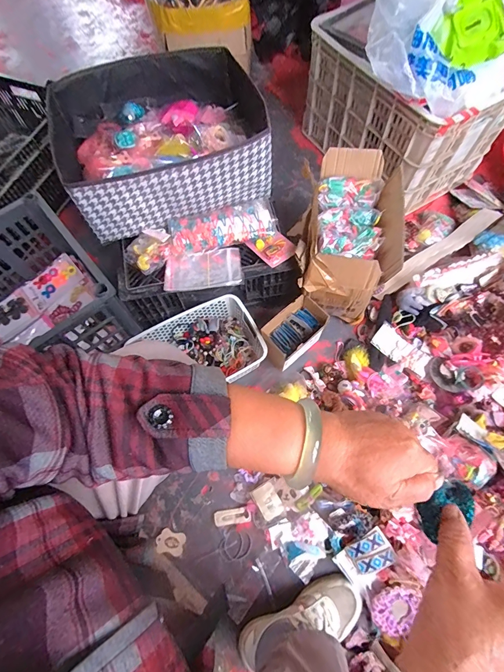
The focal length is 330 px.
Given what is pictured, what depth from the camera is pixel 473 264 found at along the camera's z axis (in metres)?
0.814

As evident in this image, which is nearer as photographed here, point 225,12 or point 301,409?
point 301,409

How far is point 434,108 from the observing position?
2.390 ft

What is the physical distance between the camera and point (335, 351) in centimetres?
85.6

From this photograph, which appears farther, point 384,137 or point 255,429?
point 384,137

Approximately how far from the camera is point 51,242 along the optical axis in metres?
0.836

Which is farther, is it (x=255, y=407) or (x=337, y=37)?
(x=337, y=37)

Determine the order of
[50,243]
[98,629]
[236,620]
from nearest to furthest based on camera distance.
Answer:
[98,629]
[236,620]
[50,243]

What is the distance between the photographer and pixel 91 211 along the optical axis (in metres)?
0.669

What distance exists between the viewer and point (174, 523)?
71.3 centimetres

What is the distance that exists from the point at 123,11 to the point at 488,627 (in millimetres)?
2187

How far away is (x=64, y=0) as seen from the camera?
152.9cm

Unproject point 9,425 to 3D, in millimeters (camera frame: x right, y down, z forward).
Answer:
(-151, 55, 207)

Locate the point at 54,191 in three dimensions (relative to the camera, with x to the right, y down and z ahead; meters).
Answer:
(-0.591, -0.434, 1.002)

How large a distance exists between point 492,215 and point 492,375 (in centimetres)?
44.9

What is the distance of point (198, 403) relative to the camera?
0.262 meters

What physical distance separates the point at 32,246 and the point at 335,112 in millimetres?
914

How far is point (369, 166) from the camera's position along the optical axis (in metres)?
0.773

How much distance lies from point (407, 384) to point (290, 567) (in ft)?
1.563

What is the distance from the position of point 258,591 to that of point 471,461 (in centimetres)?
49.3

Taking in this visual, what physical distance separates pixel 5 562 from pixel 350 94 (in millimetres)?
1119

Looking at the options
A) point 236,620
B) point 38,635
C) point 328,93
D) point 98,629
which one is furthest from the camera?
point 328,93

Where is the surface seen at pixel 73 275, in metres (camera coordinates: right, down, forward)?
(-0.454, -0.154, 0.849)
